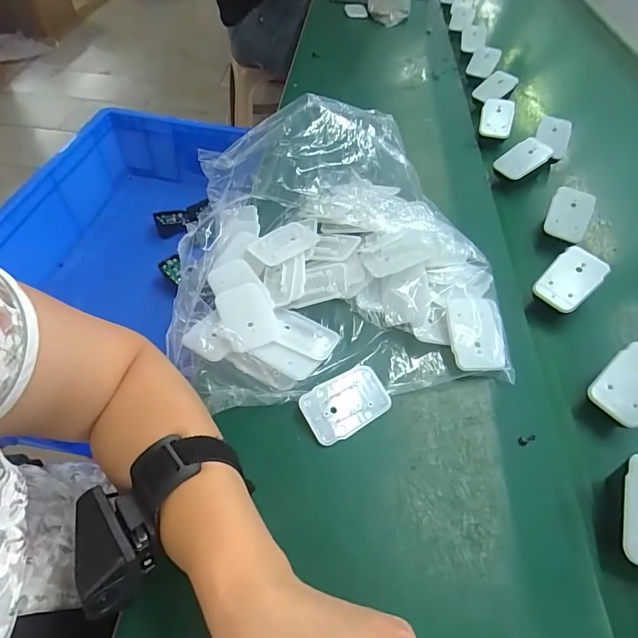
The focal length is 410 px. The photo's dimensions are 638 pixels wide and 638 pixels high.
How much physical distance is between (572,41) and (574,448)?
1523 millimetres

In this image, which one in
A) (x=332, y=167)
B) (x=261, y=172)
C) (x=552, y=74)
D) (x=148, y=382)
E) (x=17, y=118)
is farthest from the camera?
(x=17, y=118)

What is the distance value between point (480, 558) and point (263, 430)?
173mm

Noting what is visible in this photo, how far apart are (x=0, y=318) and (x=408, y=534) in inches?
10.72

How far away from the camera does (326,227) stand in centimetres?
45.2

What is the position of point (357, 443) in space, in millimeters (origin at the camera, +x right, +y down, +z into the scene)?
(30, 96, 320)

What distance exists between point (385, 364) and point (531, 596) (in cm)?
18.5

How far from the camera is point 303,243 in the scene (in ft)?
1.36

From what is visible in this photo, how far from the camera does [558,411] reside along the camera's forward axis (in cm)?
34.7

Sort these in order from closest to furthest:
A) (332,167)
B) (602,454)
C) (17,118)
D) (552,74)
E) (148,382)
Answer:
(148,382)
(602,454)
(332,167)
(552,74)
(17,118)

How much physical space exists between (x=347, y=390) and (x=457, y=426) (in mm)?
91

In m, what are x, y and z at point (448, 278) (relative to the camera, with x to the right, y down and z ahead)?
(0.118, -0.037, 0.379)

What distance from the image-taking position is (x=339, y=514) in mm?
286

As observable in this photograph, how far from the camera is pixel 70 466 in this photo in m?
0.43

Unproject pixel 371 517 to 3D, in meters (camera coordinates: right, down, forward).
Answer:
(0.036, 0.136, 0.285)

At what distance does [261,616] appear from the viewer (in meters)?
0.18

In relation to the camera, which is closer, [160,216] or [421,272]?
[421,272]

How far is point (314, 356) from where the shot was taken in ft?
1.16

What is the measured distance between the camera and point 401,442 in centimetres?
32.1

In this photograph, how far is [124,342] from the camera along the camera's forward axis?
0.29 metres

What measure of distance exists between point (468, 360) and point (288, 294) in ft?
0.55

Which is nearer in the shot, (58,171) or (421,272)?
(421,272)

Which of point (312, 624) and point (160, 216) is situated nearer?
point (312, 624)
